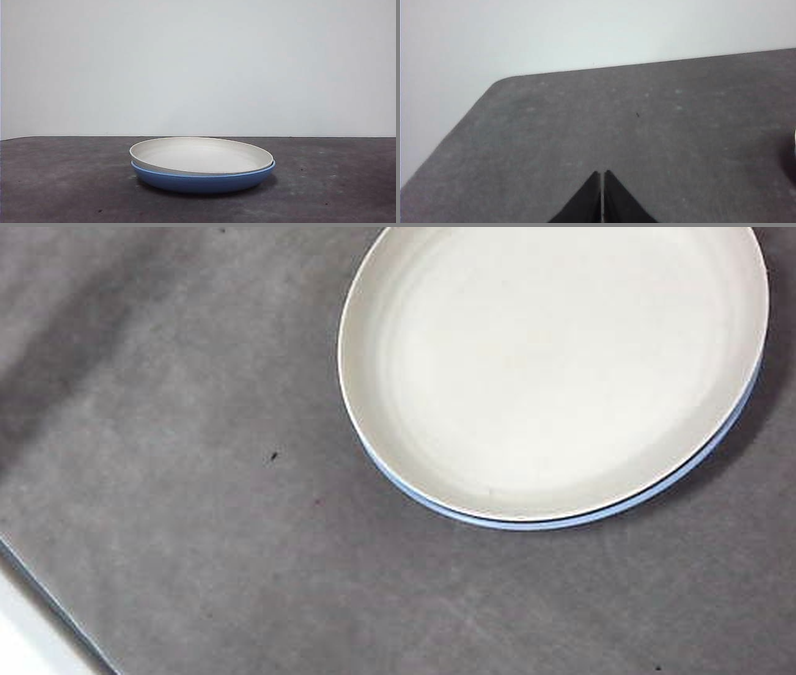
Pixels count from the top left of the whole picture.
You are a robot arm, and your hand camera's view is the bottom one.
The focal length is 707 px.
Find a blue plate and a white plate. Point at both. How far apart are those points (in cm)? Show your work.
Blue plate: at (581, 522), depth ≈ 32.2 cm
White plate: at (556, 336), depth ≈ 36.8 cm
Offset across the image ≈ 9.8 cm
Depth offset = 36.8 − 32.2 = 4.6 cm
Total distance = √(offset across the image² + depth offset²) = √(9.8² + 4.6²) = 10.8 cm
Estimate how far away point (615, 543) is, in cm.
33.2
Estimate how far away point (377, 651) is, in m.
0.355
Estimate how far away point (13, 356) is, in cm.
51.1
